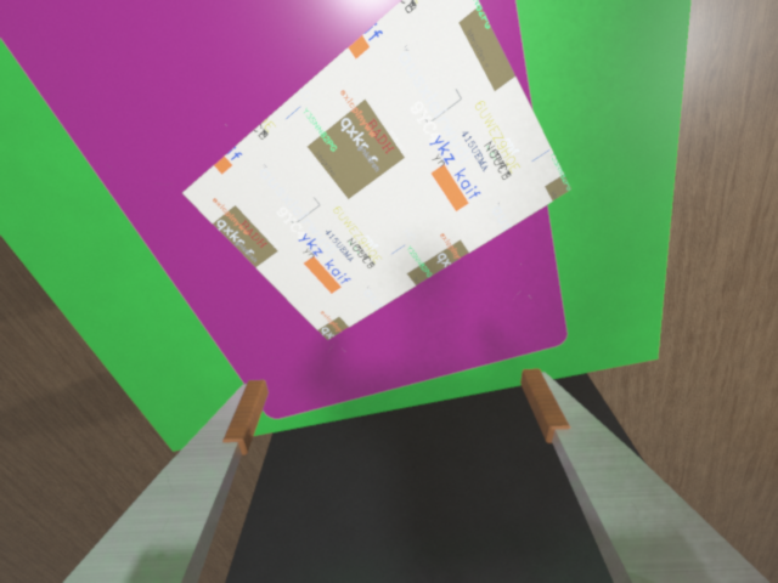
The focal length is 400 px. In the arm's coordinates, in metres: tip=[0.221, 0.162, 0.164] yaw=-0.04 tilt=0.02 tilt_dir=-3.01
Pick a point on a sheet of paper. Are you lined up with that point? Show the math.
Sheet of paper: pixel (384, 165)
Where the gripper would land: (390, 203)
Offset right in the image ~ -0.004 m
Offset up in the image ~ 0.035 m
Image right, in the arm's axes = (cos(yaw), sin(yaw)) = (cos(-0.04), sin(-0.04)) = (0.999, -0.040)
Image up, in the arm's axes = (-sin(yaw), cos(yaw)) = (0.040, 0.999)
Move = offset right * image right + offset up * image up = -0.004 * (0.999, -0.040) + 0.035 * (0.040, 0.999) = (-0.003, 0.035) m
Goal = tip + move = (0.221, 0.162) + (-0.003, 0.035) = (0.218, 0.197) m
Distance to move = sqrt((-0.003)**2 + 0.035**2) = 0.035 m
Lined up (within 0.02 m)? 0.035 >= 0.02, so no
